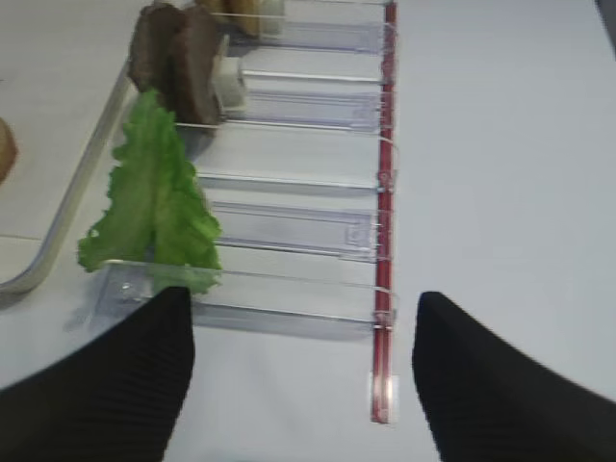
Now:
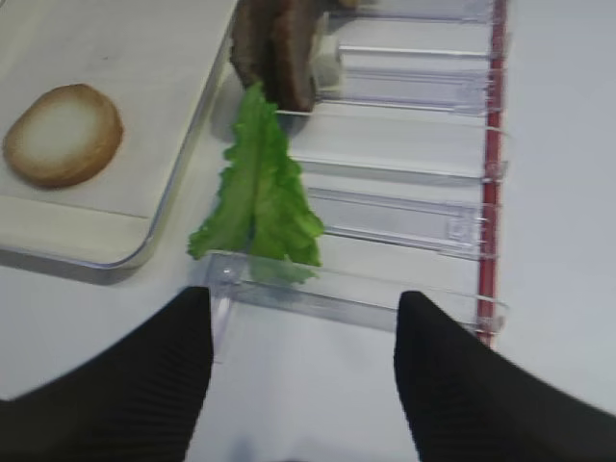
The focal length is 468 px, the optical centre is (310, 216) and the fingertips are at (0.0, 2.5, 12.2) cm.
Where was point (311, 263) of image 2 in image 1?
[210, 266]
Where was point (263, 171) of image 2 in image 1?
[160, 178]
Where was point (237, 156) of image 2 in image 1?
[129, 157]
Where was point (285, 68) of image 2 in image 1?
[184, 82]
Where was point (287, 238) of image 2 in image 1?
[186, 245]
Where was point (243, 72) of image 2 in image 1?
[142, 85]
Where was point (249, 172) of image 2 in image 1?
[146, 179]
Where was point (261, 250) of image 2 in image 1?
[161, 260]
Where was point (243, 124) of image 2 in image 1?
[136, 125]
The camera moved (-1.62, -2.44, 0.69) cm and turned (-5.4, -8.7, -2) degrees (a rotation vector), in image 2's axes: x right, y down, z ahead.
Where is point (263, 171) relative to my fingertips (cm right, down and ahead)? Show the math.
Same point in image 1: (160, 178)
Lens distortion: small
With the camera's turn undone = (160, 178) rotated by (5.4, 8.7, 2) degrees = (236, 131)
Shift in y = 131 − 171 = -40 px
Pixels from centre = 131 − 216 = -85 px
Depth = (focal length × move down − pixels from centre × move ahead) / shift = (468 × (-2.44) − (-85) × 0.69) / (-40) = (-1141.92 − (-58.65)) / (-40) = -1083.27 / (-40) = 27.1 cm
Right of the camera = (x − centre x) × depth / focal length = (263 − 310) × 27.1 / 468 = -2.7 cm
Down from the camera = (y − centre y) × depth / focal length = (171 − 216) × 27.1 / 468 = -2.6 cm
From the fingertips = (right, down, depth) − fingertips = (-2.7, -2.6, 27.1) − (0.0, 2.5, 12.2) = (-2.7, -5.1, 14.9) cm
Between the fingers? no
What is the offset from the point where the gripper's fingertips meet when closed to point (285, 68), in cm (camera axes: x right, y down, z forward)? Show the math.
Same point in image 1: (184, 82)
Lens distortion: small
With the camera's turn undone = (184, 82) rotated by (5.4, 8.7, 2) degrees = (260, 34)
Shift in y = 34 − 68 = -34 px
Pixels from centre = 34 − 216 = -182 px
Depth = (focal length × move down − pixels from centre × move ahead) / shift = (468 × (-2.44) − (-182) × 0.69) / (-34) = (-1141.92 − (-125.58)) / (-34) = -1016.34 / (-34) = 29.9 cm
Right of the camera = (x − centre x) × depth / focal length = (285 − 310) × 29.9 / 468 = -1.6 cm
Down from the camera = (y − centre y) × depth / focal length = (68 − 216) × 29.9 / 468 = -9.5 cm
From the fingertips = (right, down, depth) − fingertips = (-1.6, -9.5, 29.9) − (0.0, 2.5, 12.2) = (-1.6, -12.0, 17.7) cm
Between the fingers? no
